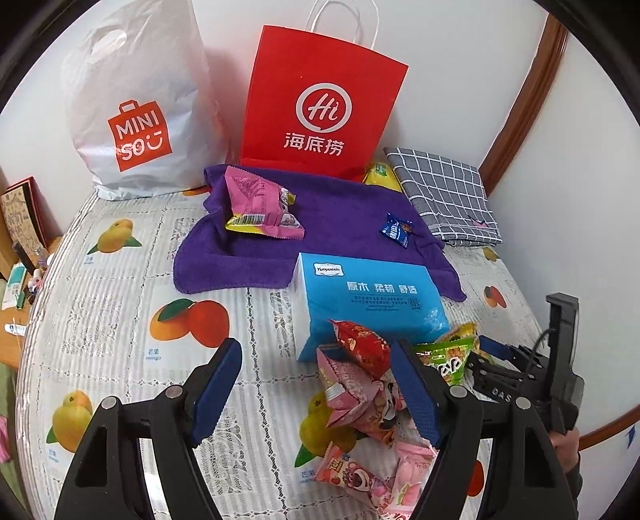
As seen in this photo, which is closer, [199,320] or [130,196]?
[199,320]

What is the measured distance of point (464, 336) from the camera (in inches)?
8.55

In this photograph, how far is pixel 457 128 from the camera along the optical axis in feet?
1.528

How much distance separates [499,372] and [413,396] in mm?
174

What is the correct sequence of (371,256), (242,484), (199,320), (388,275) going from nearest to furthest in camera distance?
(242,484)
(199,320)
(388,275)
(371,256)

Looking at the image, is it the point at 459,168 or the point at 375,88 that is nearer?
the point at 375,88

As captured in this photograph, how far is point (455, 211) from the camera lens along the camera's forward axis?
1.556 ft

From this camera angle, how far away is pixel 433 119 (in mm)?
442

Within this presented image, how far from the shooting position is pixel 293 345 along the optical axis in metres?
0.233

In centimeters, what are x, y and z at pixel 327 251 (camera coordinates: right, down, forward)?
(1.6, -3.6, 32.5)

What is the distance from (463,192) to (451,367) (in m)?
0.507

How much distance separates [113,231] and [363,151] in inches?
16.12

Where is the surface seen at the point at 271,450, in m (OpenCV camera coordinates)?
(-0.036, 0.140, 0.162)

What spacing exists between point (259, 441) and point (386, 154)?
1.756 ft

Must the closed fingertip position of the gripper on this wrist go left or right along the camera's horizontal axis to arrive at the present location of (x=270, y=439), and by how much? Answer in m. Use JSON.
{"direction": "left", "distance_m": 0.037}

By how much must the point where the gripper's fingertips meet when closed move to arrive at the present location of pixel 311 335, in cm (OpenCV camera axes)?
(-0.3, 1.0, 5.8)

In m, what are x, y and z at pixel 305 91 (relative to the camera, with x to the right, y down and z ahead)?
(-0.014, -0.265, 0.276)

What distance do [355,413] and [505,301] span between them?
0.418 m

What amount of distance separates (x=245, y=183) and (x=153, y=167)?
0.488 ft

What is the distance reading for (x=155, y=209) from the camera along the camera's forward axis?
0.295m

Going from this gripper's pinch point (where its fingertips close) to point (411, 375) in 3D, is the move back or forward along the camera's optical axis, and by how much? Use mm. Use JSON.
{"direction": "back", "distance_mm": 45}

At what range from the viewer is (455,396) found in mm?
67

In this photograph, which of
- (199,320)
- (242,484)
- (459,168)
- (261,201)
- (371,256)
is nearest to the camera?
(242,484)

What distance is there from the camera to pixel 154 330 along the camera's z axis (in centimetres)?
19.7

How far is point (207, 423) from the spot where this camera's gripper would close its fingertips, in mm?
74

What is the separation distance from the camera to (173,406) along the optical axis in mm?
63

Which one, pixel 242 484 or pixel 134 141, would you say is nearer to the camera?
pixel 242 484
